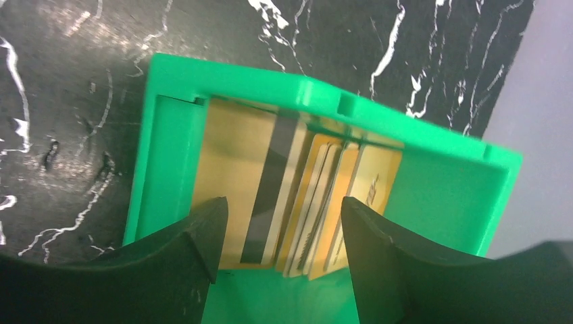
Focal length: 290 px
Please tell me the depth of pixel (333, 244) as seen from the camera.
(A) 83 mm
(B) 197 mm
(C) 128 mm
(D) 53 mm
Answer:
(B) 197 mm
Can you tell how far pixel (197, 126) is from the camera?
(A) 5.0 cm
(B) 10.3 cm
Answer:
(B) 10.3 cm
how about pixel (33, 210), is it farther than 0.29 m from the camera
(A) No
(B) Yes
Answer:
(A) No
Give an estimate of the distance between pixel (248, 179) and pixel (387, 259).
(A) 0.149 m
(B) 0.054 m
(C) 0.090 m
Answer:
(C) 0.090 m
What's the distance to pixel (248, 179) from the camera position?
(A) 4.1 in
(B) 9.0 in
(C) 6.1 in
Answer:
(C) 6.1 in
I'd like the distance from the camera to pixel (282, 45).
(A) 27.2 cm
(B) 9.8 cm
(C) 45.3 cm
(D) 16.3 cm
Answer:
(D) 16.3 cm
